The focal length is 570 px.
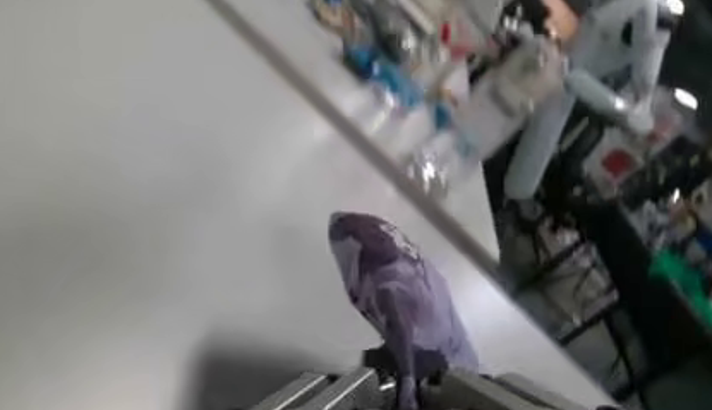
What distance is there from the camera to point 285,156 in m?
0.46

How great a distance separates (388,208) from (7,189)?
34.2 cm

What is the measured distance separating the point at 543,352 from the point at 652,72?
5.518 feet

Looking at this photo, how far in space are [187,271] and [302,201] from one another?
148 millimetres

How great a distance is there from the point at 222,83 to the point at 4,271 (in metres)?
0.27

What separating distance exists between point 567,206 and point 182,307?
3.56 m

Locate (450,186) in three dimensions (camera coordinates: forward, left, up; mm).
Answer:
(674, -114, 22)

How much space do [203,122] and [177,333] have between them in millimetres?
184

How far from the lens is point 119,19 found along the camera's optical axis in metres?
0.41

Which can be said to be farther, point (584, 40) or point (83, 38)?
point (584, 40)

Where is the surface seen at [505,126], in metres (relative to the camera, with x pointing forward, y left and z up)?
(0.633, -0.169, 0.089)

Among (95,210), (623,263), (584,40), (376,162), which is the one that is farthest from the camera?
(623,263)

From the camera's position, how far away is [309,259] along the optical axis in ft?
1.25

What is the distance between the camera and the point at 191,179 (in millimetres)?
348

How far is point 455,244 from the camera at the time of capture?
64.3cm

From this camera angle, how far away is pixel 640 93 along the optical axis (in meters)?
1.93

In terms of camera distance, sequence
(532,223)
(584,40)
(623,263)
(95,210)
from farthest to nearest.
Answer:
(532,223)
(623,263)
(584,40)
(95,210)

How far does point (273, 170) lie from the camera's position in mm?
426

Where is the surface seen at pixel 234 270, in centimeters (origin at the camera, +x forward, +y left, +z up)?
(31.8, 6.8, -3.7)

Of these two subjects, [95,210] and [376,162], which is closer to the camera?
[95,210]

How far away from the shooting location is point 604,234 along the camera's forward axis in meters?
2.83

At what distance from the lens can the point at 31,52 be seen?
32.0cm

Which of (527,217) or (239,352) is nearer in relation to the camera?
(239,352)
